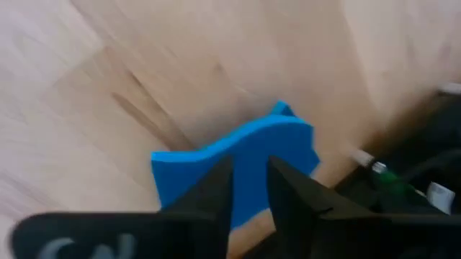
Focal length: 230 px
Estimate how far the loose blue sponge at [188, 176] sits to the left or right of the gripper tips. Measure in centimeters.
Looks like 3.6 centimeters to the left.
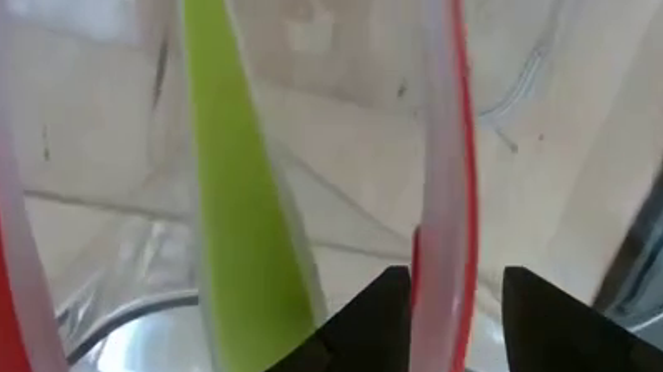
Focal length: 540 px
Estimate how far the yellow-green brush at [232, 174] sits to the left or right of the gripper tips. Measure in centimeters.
Looks like 3.9 centimeters to the left.
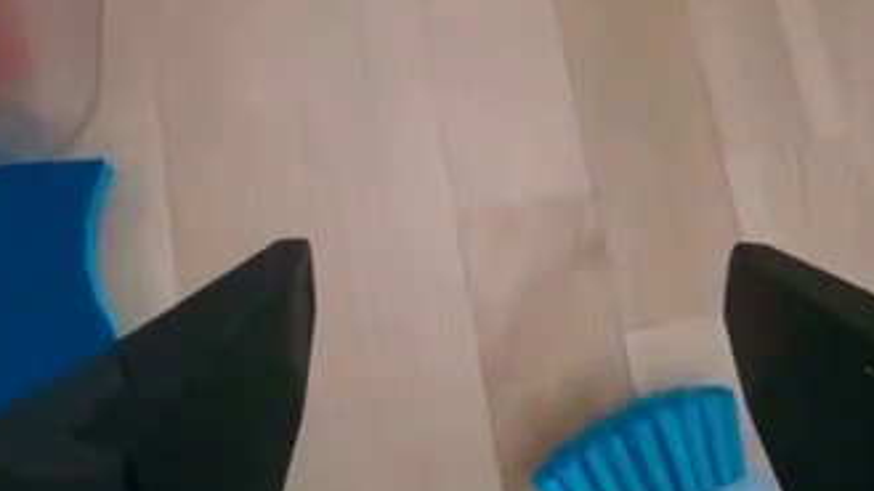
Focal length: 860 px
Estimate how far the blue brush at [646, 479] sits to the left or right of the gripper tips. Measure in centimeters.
Looks like 5.2 centimeters to the right.
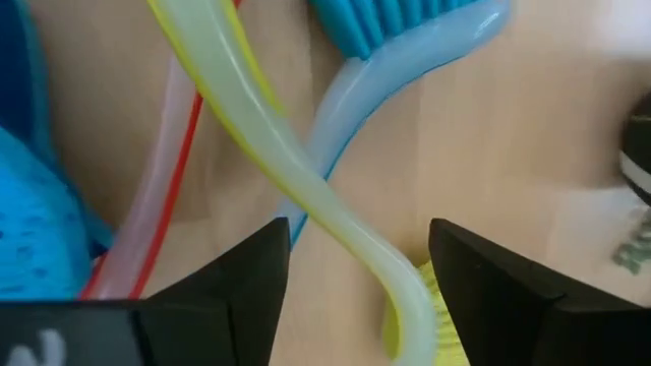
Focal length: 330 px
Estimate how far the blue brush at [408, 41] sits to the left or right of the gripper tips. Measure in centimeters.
Looks like 1.7 centimeters to the right.
